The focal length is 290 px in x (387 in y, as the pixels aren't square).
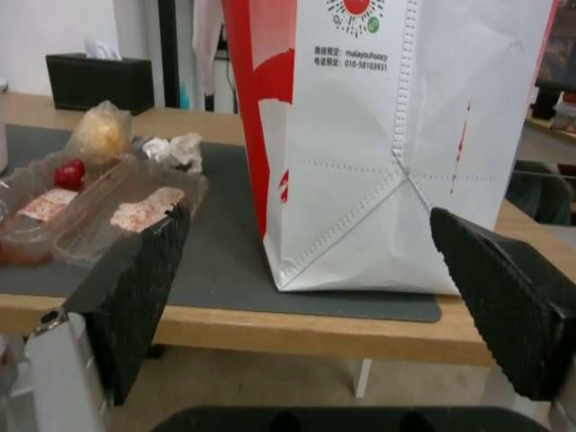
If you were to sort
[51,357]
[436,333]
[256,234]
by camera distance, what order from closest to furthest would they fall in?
[51,357] → [436,333] → [256,234]

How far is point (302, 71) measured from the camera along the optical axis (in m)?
0.228

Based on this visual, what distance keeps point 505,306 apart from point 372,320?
0.190 metres

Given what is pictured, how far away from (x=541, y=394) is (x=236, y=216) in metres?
0.340

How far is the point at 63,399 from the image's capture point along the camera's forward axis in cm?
6.6

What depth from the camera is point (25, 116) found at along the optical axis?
647 millimetres

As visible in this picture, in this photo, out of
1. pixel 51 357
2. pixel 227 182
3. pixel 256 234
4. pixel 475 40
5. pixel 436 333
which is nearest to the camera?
pixel 51 357

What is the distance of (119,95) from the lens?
72.0cm

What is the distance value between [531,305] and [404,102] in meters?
0.177

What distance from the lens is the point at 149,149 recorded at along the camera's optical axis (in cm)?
51.8

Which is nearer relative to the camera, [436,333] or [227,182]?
[436,333]

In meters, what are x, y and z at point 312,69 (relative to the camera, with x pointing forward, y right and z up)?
(0.226, 0.018, 0.084)

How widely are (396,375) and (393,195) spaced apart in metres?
1.134

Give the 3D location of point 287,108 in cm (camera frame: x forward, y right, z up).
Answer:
(24.0, -0.1, 6.4)

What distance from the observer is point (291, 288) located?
0.276 metres

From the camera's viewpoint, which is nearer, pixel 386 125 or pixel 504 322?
pixel 504 322

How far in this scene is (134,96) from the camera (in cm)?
73.1

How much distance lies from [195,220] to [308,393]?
3.097 feet

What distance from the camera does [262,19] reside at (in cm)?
23.2

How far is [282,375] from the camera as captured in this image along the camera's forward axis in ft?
3.865

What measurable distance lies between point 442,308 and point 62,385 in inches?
11.87

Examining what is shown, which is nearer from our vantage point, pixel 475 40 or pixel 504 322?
pixel 504 322

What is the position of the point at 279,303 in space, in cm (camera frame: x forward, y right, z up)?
(26.9, -0.9, -6.3)
